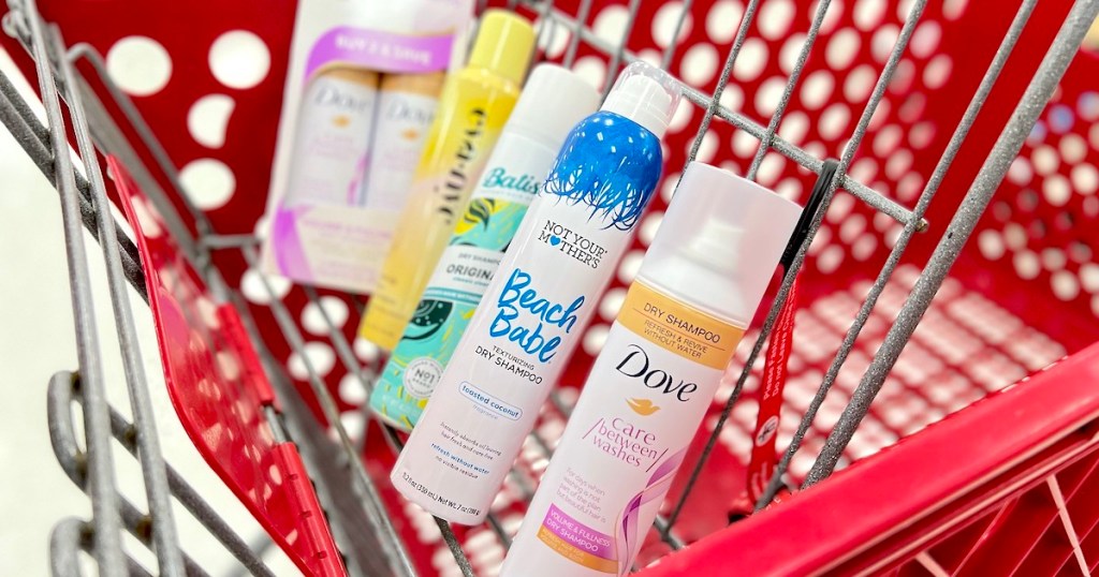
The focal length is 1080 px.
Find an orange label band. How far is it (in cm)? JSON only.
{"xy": [679, 326], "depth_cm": 47.4}
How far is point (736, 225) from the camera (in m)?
0.47
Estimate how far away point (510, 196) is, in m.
0.57
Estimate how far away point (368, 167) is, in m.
0.70
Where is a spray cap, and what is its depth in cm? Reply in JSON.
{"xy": [720, 240], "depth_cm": 47.4}
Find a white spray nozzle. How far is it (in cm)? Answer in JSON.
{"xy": [645, 97], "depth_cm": 50.6}
